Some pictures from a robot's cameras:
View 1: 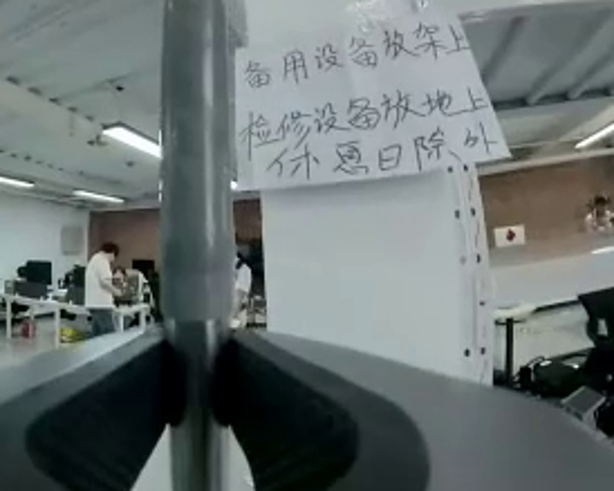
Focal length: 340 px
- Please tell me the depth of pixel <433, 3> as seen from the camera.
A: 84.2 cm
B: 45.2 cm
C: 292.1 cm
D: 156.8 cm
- B
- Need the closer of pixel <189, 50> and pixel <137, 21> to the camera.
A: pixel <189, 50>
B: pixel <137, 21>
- A
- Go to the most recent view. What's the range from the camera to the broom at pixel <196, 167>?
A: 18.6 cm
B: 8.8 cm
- B
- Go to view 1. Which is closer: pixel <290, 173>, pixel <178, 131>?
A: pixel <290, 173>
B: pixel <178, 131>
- B
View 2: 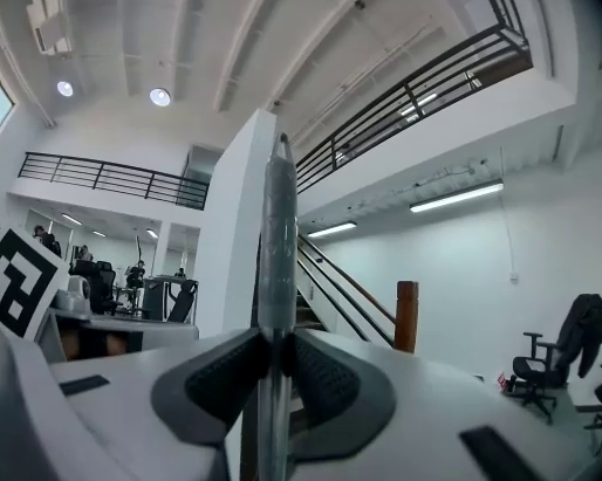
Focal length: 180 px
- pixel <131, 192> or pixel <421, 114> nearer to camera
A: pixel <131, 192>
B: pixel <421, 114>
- B
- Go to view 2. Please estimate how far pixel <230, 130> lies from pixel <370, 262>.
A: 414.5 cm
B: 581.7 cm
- B
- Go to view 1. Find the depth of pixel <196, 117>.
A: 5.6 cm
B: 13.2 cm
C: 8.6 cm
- C
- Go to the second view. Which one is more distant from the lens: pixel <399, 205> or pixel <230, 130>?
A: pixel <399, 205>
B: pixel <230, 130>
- B
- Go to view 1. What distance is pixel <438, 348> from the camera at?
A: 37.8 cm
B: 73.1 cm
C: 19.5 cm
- A
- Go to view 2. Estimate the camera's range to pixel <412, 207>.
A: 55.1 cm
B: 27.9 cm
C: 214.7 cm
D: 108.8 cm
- C
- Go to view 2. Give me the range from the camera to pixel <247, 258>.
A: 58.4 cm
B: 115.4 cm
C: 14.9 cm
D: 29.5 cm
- A
